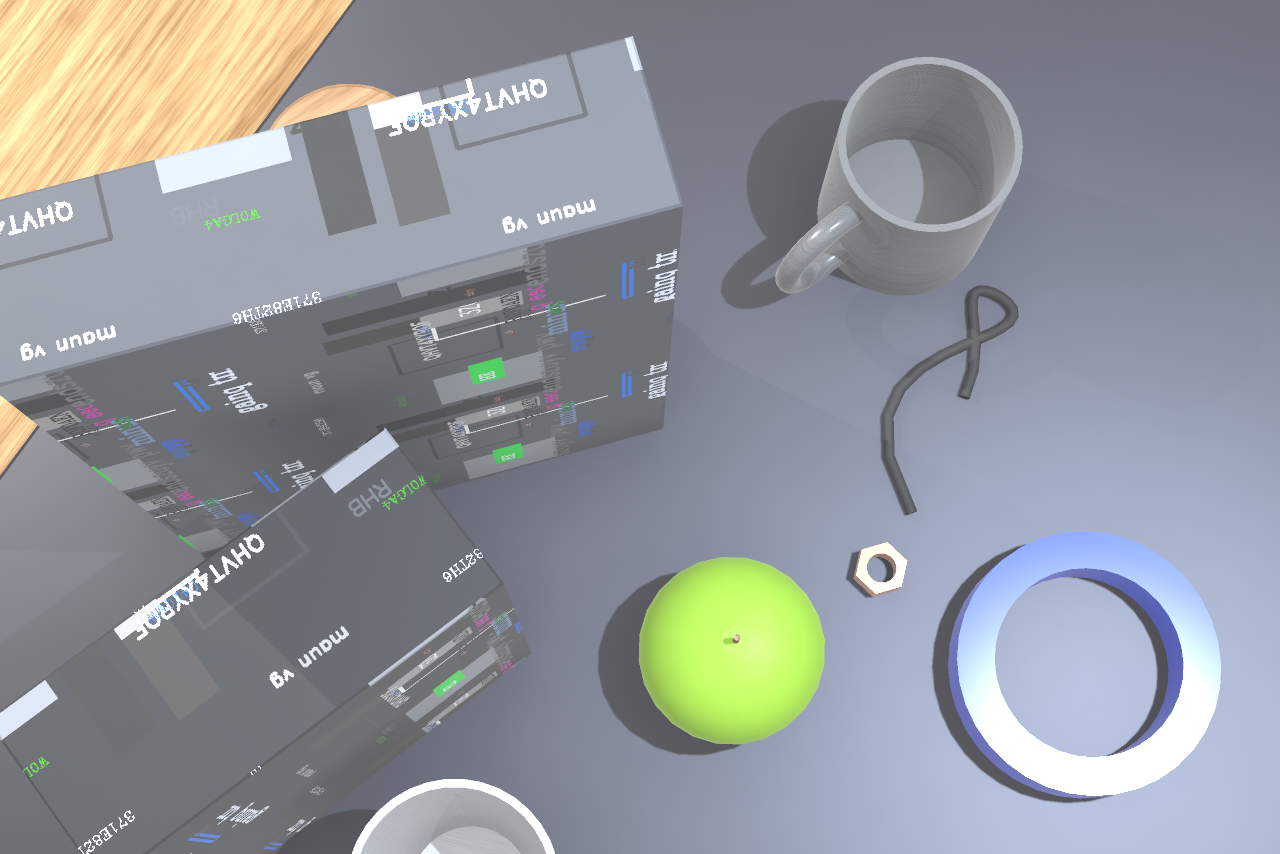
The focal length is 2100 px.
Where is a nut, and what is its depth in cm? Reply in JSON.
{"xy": [888, 555], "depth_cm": 86.8}
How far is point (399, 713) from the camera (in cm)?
75.7
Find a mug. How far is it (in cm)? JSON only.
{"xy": [917, 172], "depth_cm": 90.9}
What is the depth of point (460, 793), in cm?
77.5
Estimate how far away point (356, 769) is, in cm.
80.8
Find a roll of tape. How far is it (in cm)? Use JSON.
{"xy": [1174, 628], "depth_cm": 84.9}
